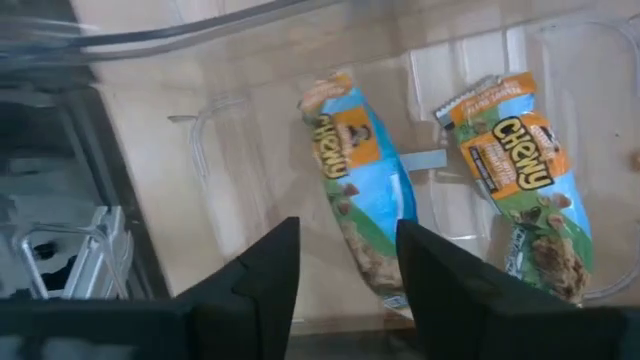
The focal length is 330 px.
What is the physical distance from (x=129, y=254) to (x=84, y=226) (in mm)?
34

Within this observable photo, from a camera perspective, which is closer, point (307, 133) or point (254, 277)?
point (254, 277)

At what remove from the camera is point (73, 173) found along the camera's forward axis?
203 mm

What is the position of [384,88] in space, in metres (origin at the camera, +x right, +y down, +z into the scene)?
(0.033, -0.045, 0.165)

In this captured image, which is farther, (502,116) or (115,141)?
(115,141)

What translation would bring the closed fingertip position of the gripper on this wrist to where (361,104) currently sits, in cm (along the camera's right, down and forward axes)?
(1.0, -5.3, 4.3)

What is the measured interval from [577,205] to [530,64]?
0.07 meters

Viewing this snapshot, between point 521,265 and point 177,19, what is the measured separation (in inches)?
8.55

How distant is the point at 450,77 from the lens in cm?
15.8

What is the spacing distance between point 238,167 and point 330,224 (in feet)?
0.21

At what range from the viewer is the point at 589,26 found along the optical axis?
144 millimetres

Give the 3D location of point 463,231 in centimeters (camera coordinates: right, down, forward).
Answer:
(8.0, 3.0, 17.8)

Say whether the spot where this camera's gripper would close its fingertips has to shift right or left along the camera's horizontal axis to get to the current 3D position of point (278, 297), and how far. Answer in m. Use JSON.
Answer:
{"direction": "left", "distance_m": 0.020}

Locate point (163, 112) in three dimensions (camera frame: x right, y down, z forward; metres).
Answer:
(-0.091, -0.038, 0.189)

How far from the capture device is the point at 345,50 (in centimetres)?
16.3

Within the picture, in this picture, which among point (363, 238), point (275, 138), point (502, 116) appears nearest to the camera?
point (502, 116)

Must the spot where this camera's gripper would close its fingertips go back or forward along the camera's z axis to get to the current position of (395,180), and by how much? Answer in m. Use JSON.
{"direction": "forward", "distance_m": 0.046}

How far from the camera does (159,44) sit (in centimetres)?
17.9

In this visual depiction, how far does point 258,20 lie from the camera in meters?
0.17

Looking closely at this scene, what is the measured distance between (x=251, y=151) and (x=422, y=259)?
0.411 feet

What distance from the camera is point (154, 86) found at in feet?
0.61

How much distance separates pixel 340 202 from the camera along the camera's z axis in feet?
0.52

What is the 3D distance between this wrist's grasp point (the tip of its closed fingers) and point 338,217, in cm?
5.3

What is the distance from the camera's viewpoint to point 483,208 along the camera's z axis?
173 millimetres

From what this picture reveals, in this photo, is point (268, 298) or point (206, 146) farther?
point (206, 146)

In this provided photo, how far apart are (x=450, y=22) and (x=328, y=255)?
14.0 cm

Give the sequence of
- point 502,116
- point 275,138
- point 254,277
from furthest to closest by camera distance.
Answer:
1. point 275,138
2. point 502,116
3. point 254,277
